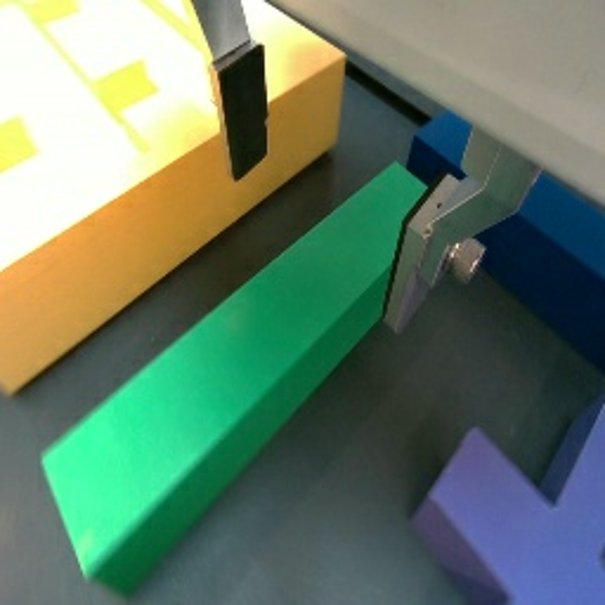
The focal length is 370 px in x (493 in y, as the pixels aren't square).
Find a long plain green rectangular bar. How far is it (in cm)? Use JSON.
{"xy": [142, 466], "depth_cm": 12.6}
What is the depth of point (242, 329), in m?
0.154
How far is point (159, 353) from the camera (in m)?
0.189
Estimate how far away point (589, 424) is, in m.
0.153
